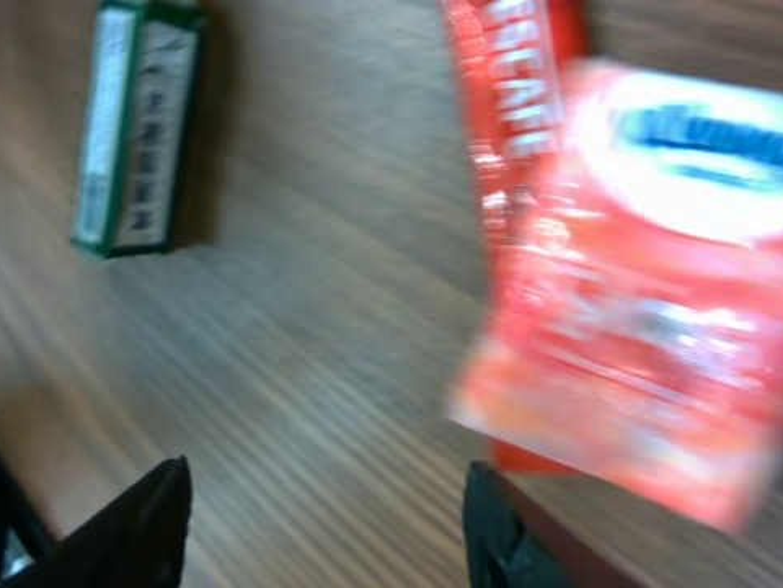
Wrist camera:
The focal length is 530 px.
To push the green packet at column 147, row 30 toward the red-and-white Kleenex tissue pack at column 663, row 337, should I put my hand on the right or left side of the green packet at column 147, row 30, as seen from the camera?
left
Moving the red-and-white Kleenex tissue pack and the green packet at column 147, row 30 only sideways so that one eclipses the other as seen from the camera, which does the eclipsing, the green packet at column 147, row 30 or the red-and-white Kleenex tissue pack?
the red-and-white Kleenex tissue pack
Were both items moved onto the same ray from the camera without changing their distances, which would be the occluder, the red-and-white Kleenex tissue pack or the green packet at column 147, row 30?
the red-and-white Kleenex tissue pack
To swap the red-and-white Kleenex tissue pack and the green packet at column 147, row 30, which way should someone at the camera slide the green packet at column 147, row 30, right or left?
right
